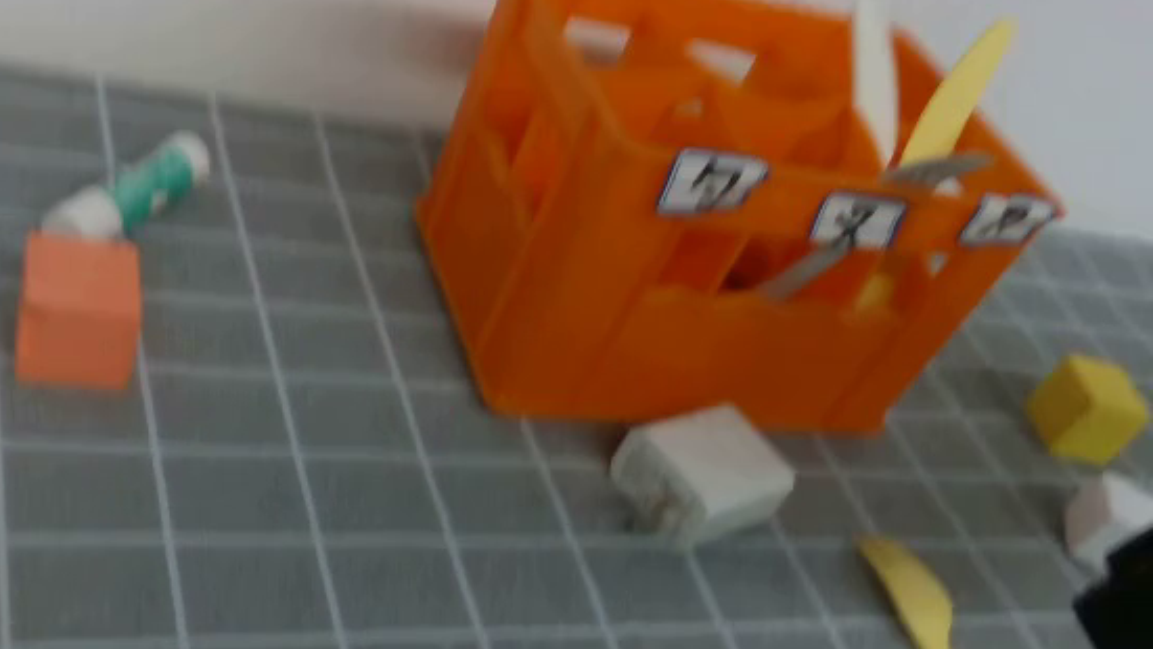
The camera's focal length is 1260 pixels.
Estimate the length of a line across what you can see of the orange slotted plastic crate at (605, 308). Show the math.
True size ≈ 21.9 cm
Edges: (439, 162), (990, 286)
Apparent size = √((990 - 439)² + (286 - 162)²) = 565 px
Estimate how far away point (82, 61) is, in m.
0.53
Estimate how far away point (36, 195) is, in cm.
46.1
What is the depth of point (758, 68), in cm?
53.2
